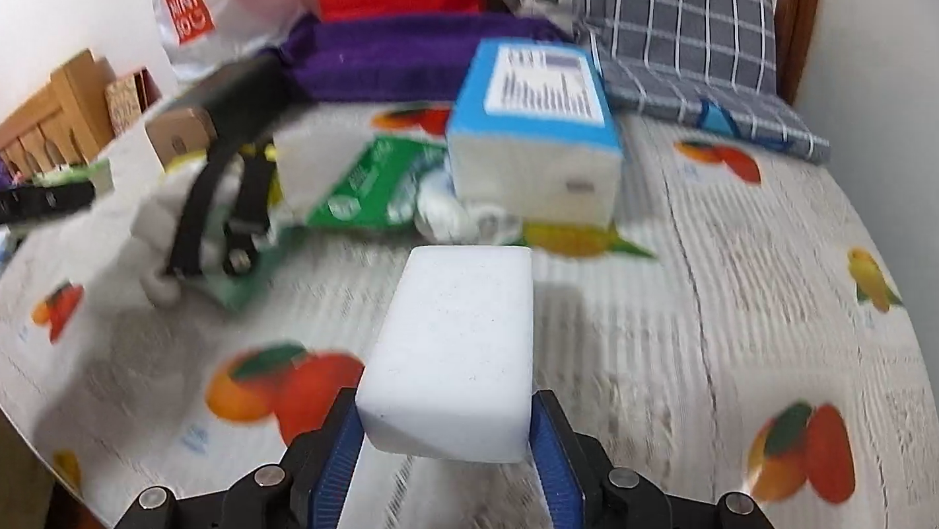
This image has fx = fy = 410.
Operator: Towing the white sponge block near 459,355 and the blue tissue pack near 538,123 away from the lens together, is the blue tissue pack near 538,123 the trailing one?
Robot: no
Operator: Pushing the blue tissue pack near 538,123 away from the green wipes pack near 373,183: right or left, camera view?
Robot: right
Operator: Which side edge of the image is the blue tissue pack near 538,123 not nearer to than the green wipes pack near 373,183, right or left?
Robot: left
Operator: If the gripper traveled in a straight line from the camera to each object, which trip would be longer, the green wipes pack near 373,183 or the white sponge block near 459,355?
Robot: the green wipes pack
